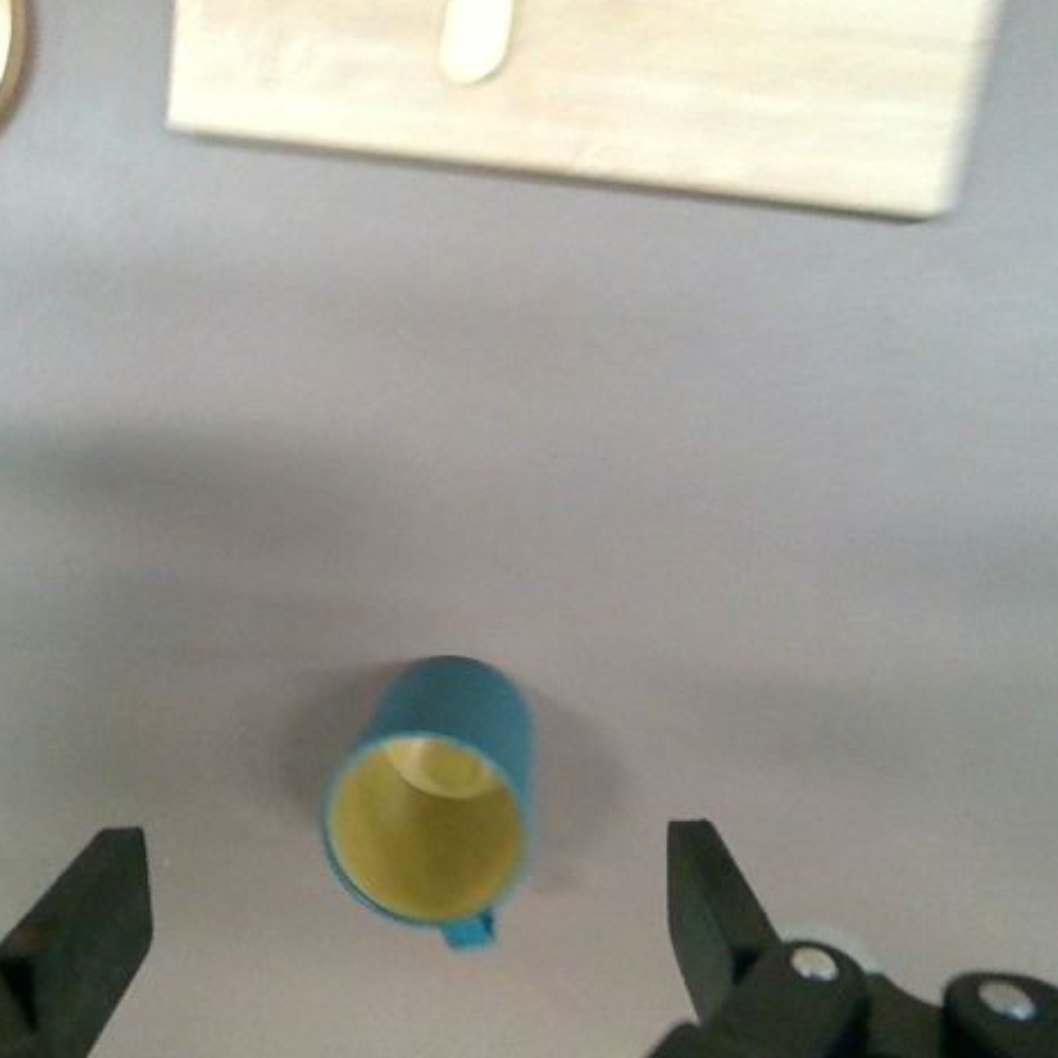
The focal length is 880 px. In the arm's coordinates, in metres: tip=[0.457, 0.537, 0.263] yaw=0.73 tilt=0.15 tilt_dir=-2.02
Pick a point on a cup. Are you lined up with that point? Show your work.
Cup: pixel (428, 795)
Going straight down, the gripper lands at: (519, 549)
Error right in the picture ≈ -0.042 m
Error up in the picture ≈ -0.116 m
Picture right, in the arm's axes = (cos(yaw), sin(yaw)) = (cos(0.73), sin(0.73)) = (0.745, 0.667)
Picture up, in the arm's axes = (-sin(yaw), cos(yaw)) = (-0.667, 0.745)
Move = error right × picture right + error up × picture up = -0.042 × (0.745, 0.667) + (-0.116) × (-0.667, 0.745) = (0.046, -0.114) m
Goal = tip + move = (0.457, 0.537) + (0.046, -0.114) = (0.503, 0.423) m
Length of the move = √(0.046² + (-0.114)²) = 0.123 m
Lined up (within 0.02 m)? 0.123 ≥ 0.02, so no
